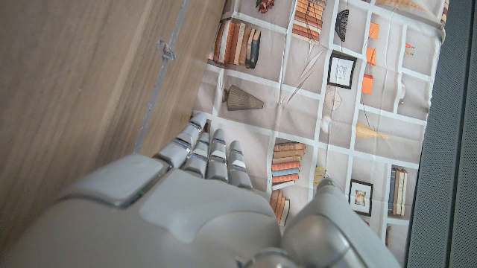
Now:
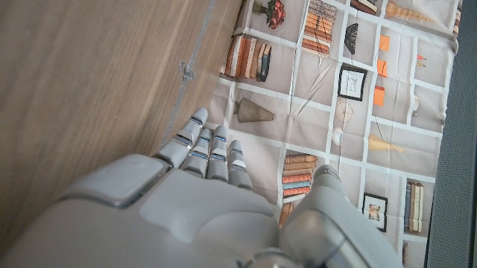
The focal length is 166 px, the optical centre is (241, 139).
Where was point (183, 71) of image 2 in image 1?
[162, 50]
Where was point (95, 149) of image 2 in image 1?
[56, 123]
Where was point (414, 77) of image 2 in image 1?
[402, 66]
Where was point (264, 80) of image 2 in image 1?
[253, 67]
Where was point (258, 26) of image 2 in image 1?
[247, 10]
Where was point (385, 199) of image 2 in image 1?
[371, 185]
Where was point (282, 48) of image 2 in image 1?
[272, 34]
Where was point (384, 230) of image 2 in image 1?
[369, 214]
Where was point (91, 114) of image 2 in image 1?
[45, 82]
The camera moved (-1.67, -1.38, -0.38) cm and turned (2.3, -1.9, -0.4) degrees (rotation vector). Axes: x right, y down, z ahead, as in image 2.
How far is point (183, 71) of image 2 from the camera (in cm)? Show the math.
Same point in image 1: (162, 50)
Lens distortion: small, but non-square pixels can throw off triangulation
Estimated depth ≈ 25.1 cm
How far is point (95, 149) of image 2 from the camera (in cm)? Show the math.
Same point in image 1: (56, 123)
Lens distortion: small
With the camera's turn undone = (56, 123) rotated by (-2.3, 1.9, 0.4) degrees = (69, 129)
Shift in x = 69 - 95 = -26 px
Pixels from centre = 69 - 241 = -172 px
Depth = (focal length * move right - pixels from centre * move ahead) / shift = (166 * (-1.67) - (-172) * (-0.38)) / (-26) = (-277.22 - 65.36) / (-26) = -342.58 / (-26) = 13.2 cm
